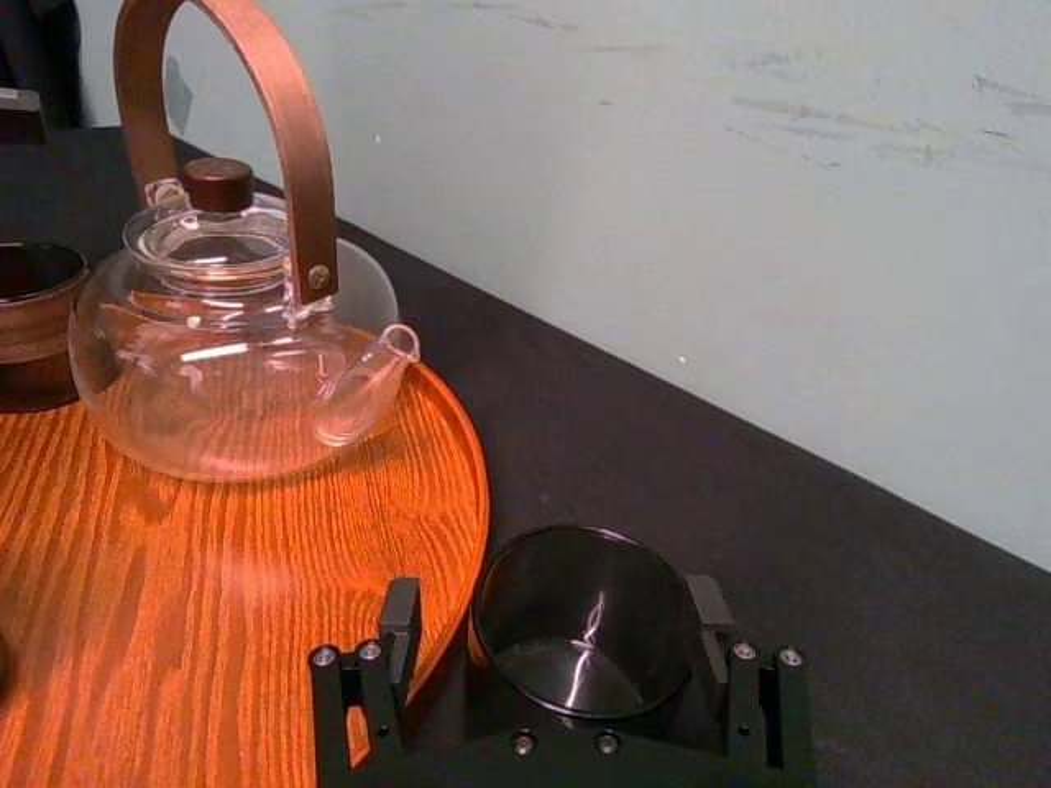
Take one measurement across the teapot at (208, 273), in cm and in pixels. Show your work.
True size ≈ 18.6 cm
Edges: (115, 57), (293, 470)
Apparent size = √((293 - 115)² + (470 - 57)²) = 450 px
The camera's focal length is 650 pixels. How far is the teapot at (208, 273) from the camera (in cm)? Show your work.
Distance = focal length · true size / apparent size = 650 · 18.6 / 450 = 26.9 cm
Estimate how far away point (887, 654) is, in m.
0.250
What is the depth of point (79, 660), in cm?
21.2
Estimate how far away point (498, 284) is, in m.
0.485
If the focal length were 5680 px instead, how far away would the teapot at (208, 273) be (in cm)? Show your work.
Distance = focal length · true size / apparent size = 5680 · 18.6 / 450 = 234.8 cm
